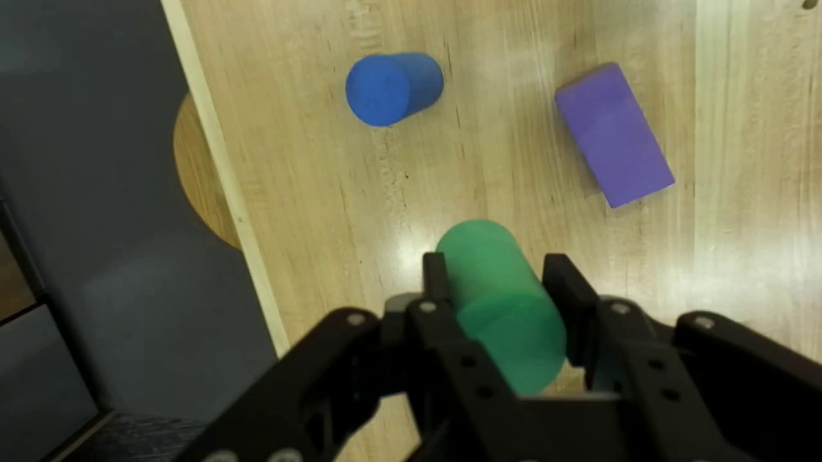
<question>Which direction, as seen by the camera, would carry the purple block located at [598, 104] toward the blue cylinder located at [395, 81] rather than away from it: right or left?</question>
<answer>left</answer>
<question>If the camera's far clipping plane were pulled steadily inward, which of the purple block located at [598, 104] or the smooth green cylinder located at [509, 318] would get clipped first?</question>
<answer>the purple block</answer>
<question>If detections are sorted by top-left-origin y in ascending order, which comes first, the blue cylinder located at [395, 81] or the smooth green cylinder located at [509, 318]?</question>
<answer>the blue cylinder</answer>
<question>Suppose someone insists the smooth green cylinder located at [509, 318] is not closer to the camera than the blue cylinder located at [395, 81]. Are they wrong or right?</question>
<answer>wrong</answer>
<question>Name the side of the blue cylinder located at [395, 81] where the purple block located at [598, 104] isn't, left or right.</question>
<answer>left</answer>
